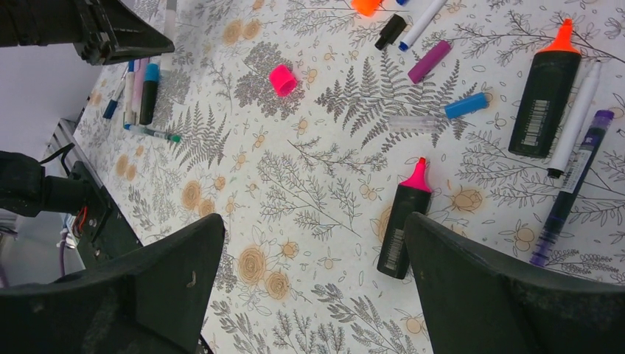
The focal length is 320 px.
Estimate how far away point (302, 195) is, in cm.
33.1
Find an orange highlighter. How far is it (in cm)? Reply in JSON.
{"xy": [545, 95], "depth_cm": 21.9}
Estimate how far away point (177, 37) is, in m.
0.536
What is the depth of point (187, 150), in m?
0.456
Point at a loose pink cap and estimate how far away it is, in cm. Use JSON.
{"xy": [281, 80], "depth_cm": 36.2}
